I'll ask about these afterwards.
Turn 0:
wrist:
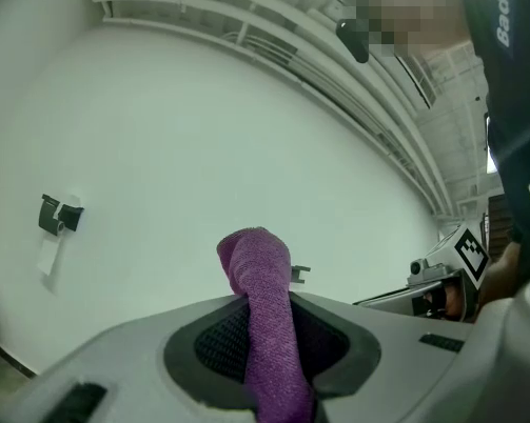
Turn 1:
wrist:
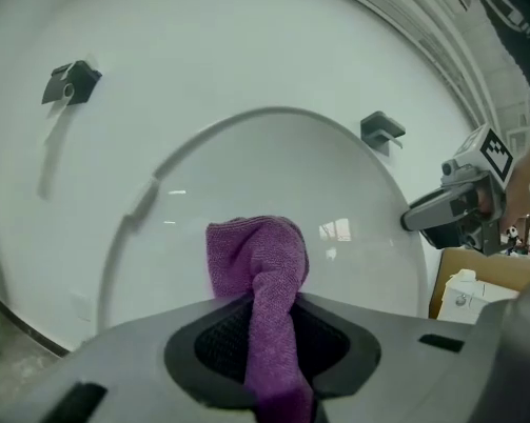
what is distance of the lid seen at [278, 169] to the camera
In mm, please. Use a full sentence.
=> The picture puts the lid seen at [278, 169] at a depth of 155 millimetres.
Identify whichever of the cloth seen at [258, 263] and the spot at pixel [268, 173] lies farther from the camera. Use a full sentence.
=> Of the cloth seen at [258, 263] and the spot at pixel [268, 173], the one farther from the camera is the spot at pixel [268, 173].
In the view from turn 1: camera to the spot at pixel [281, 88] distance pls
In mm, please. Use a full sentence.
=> The estimated depth of the spot at pixel [281, 88] from the camera is 433 millimetres.
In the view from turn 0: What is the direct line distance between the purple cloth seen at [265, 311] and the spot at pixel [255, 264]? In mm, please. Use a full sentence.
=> The spot at pixel [255, 264] lies at a distance from the purple cloth seen at [265, 311] of about 30 millimetres.
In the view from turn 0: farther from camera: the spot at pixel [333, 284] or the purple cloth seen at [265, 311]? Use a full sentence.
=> Of the two, the spot at pixel [333, 284] and the purple cloth seen at [265, 311], the farther is the spot at pixel [333, 284].
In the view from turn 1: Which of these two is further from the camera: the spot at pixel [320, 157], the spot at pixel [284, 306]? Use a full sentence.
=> Of the spot at pixel [320, 157] and the spot at pixel [284, 306], the more distant from the viewpoint is the spot at pixel [320, 157].
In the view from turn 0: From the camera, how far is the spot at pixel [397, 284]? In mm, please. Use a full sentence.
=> The range from the camera to the spot at pixel [397, 284] is 1347 millimetres.
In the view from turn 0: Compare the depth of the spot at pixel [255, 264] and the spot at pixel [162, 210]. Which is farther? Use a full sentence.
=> Depth comparison of the spot at pixel [255, 264] and the spot at pixel [162, 210]: the farther is the spot at pixel [162, 210].
